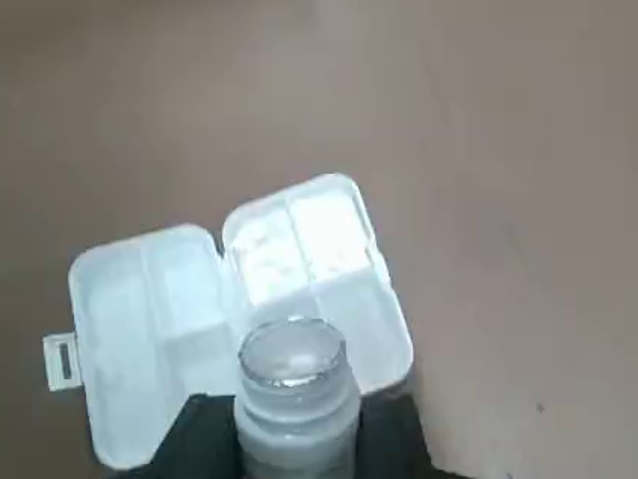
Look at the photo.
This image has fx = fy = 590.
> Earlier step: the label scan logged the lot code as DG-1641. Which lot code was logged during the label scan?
The logged lot code was DG-1641.
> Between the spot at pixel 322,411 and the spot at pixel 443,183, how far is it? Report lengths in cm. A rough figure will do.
21 centimeters.
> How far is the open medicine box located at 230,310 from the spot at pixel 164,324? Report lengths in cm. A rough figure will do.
3 centimeters.
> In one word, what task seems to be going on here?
Pouring
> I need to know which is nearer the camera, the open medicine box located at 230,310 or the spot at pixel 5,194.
The open medicine box located at 230,310.
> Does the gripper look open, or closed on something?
Closed on a bottle
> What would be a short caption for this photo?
White bottle above an open plastic case
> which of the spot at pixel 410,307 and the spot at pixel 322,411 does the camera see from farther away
The spot at pixel 410,307.
